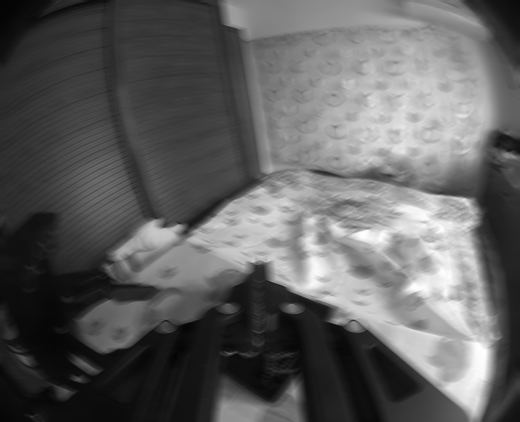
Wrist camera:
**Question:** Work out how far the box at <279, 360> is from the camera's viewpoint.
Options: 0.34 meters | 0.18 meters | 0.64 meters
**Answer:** 0.18 meters

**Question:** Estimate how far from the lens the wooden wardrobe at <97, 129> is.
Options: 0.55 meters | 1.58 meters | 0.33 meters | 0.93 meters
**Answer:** 0.55 meters

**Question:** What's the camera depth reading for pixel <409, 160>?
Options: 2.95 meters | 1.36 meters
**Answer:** 1.36 meters

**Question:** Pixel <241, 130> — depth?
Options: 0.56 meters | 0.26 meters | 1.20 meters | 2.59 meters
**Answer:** 1.20 meters

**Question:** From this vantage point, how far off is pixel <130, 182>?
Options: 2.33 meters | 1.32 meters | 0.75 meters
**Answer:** 0.75 meters

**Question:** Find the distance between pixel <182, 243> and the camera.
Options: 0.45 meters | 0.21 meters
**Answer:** 0.45 meters

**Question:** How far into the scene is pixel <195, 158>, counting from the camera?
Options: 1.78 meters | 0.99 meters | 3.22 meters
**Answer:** 0.99 meters

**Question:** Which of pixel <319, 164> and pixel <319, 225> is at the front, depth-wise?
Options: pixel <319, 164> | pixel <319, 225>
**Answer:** pixel <319, 225>

